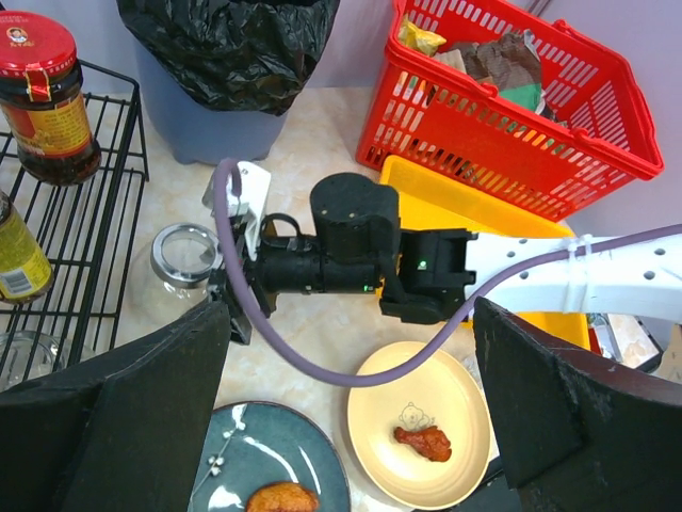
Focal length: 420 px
[request] how much left or right till im lined up with the red-lidded jar @ [41, 75]
(Unit: cm)
[reply] 22.2 cm to the left
[request] From the tips of the fingers, how far forward along the approach axis is the red-lidded jar @ [41, 75], in cm?
[reply] 20.6 cm
